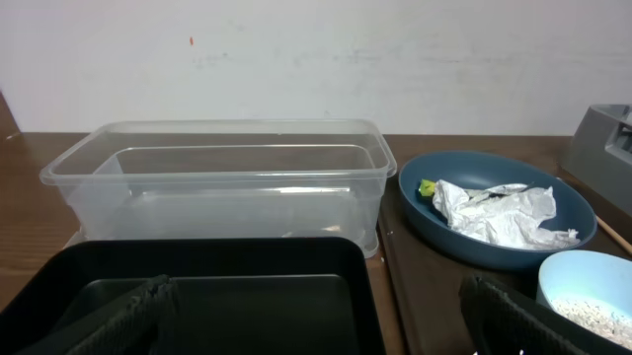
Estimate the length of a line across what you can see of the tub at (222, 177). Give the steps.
Actual span ≈ 31.2 cm
Edges: (45, 168), (383, 190)
Apparent span = √((383 − 45)² + (190 − 168)²) = 339 px
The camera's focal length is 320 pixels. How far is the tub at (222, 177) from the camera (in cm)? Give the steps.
Depth = focal length × actual span / apparent span = 320 × 31.2 / 339 = 29.5 cm
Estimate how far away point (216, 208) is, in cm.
30.1
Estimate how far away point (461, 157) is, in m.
0.447
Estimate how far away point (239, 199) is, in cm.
29.6
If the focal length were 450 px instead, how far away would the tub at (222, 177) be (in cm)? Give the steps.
Depth = focal length × actual span / apparent span = 450 × 31.2 / 339 = 41.4 cm
